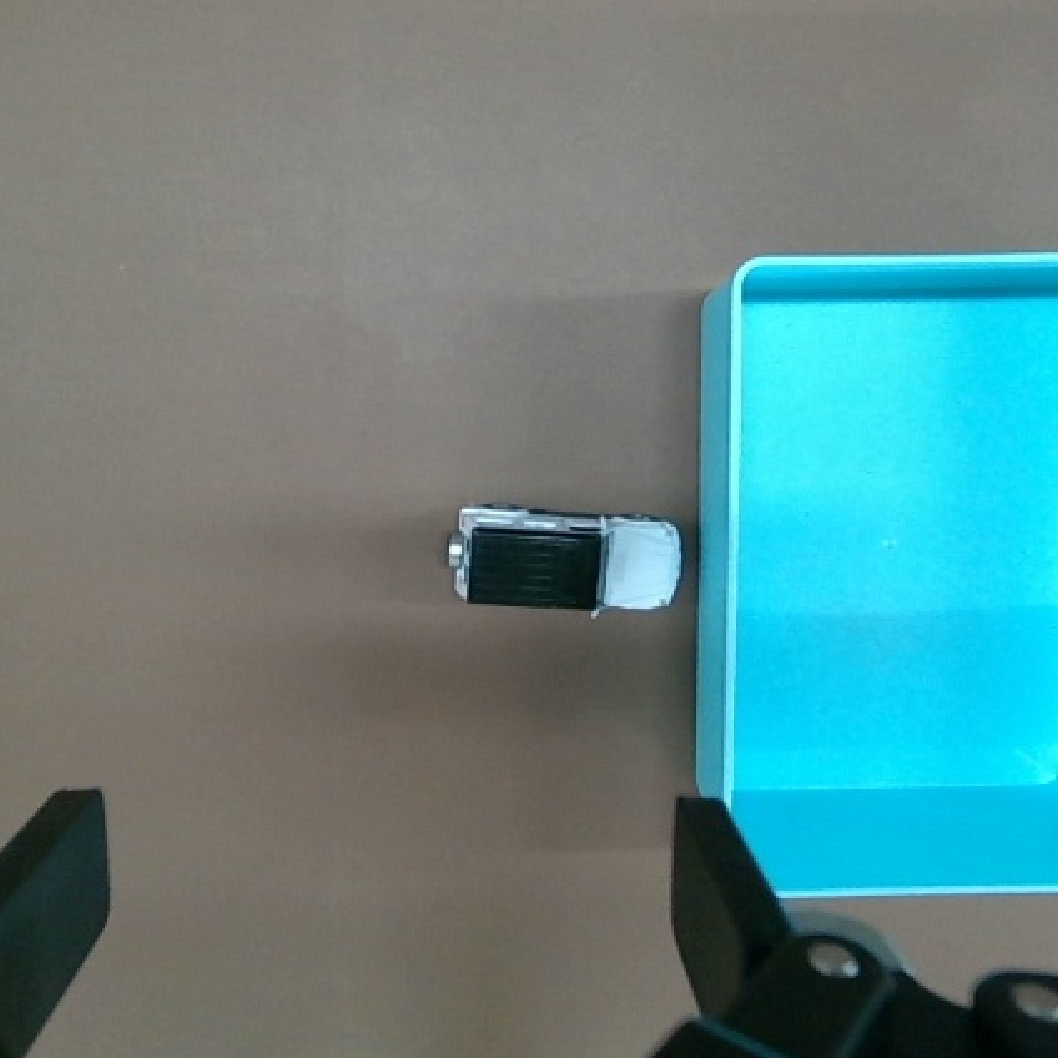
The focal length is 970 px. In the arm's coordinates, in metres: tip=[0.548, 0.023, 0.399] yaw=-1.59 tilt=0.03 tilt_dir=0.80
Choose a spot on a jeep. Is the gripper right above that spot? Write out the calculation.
Jeep: at (567, 562)
Where the gripper would land: (453, 505)
Offset right in the picture ≈ 0.061 m
Offset up in the picture ≈ -0.024 m
Picture right, in the arm's axes = (cos(yaw), sin(yaw)) = (cos(-1.59), sin(-1.59)) = (-0.019, -1.000)
Picture up, in the arm's axes = (-sin(yaw), cos(yaw)) = (1.000, -0.019)
Move = offset right * picture right + offset up * picture up = 0.061 * (-0.019, -1.000) + (-0.024) * (1.000, -0.019) = (-0.025, -0.061) m
Target = tip + move = (0.548, 0.023) + (-0.025, -0.061) = (0.523, -0.038) m
Length of the move = sqrt((-0.025)^2 + (-0.061)^2) = 0.066 m
Lined up (within 0.02 m)? 0.066 >= 0.02, so no
